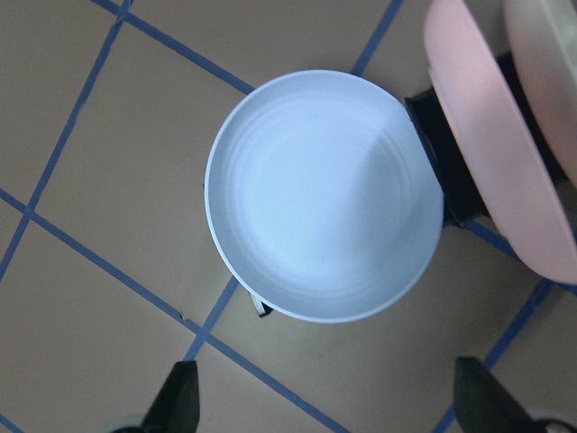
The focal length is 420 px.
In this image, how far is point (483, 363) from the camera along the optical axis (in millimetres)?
380

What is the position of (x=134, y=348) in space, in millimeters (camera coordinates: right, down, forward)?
(-164, 137, 441)

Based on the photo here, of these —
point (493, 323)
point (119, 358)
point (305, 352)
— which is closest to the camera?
point (493, 323)

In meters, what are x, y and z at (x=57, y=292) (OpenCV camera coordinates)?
(-0.252, 0.080, 0.451)

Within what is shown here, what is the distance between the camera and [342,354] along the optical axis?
40.3 centimetres

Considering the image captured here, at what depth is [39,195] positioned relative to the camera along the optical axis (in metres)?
0.444

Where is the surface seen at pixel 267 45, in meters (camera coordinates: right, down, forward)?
(-0.022, -0.160, 0.388)

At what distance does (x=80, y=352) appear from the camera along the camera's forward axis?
1.485 feet

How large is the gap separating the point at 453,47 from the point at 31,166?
42.8 cm

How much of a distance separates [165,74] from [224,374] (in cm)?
30.5

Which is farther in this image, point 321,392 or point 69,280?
point 69,280

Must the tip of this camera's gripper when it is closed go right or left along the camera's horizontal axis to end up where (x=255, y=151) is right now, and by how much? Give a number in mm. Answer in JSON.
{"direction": "left", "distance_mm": 43}

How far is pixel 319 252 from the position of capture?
36.9 cm

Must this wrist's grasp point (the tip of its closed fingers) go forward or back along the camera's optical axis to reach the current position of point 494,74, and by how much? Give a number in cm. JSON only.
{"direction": "forward", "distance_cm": 3.6}

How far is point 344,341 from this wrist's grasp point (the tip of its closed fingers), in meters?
0.252

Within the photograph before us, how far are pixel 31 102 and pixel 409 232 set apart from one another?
40.3 centimetres

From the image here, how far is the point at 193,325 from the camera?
0.427 meters

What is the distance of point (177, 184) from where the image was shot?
416 mm

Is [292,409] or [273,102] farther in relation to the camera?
[292,409]

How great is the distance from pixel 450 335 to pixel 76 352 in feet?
1.273

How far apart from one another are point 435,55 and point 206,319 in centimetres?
32.1

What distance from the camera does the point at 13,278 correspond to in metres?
0.459

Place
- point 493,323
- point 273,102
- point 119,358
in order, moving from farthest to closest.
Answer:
point 119,358 → point 493,323 → point 273,102

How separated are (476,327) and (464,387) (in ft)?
0.888

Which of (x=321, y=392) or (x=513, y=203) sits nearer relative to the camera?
(x=513, y=203)

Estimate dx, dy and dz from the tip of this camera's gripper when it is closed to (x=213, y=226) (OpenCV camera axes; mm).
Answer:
(-75, -50, 177)

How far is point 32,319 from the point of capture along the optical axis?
460 mm
